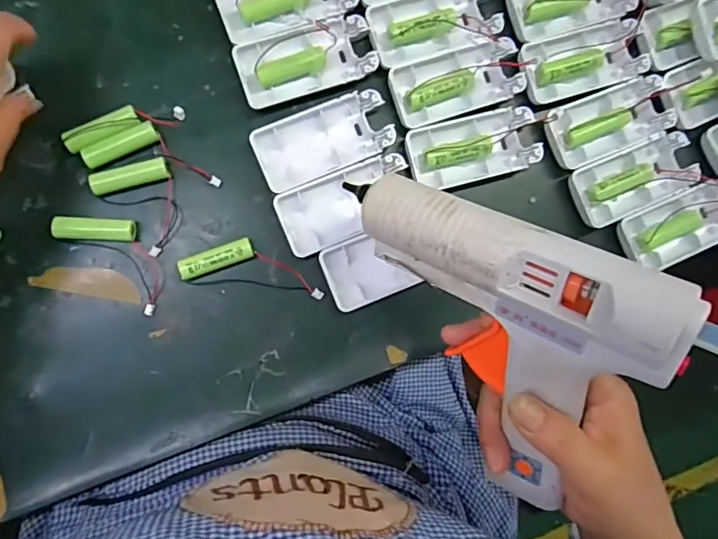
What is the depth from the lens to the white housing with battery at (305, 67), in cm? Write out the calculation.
Opposite edges: (236, 68), (368, 29)
True size across the view ≈ 9.5 cm
Apparent size = √((368 - 236)² + (68 - 29)²) = 138 px
Focal length ≈ 510 px
Depth = focal length · true size / apparent size = 510 · 9.5 / 138 = 35.1 cm
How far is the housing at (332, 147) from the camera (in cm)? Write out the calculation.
Opposite edges: (254, 154), (384, 102)
True size across the view ≈ 9.8 cm
Apparent size = √((384 - 254)² + (154 - 102)²) = 140 px
Depth = focal length · true size / apparent size = 510 · 9.8 / 140 = 35.7 cm
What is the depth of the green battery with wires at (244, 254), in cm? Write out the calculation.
Opposite edges: (178, 271), (324, 293)
True size across the view ≈ 10.0 cm
Apparent size = √((324 - 178)² + (293 - 271)²) = 148 px
Depth = focal length · true size / apparent size = 510 · 10.0 / 148 = 34.5 cm
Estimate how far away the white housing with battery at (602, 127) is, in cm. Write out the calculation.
Opposite edges: (554, 157), (672, 110)
True size across the view ≈ 9.5 cm
Apparent size = √((672 - 554)² + (157 - 110)²) = 127 px
Depth = focal length · true size / apparent size = 510 · 9.5 / 127 = 38.1 cm
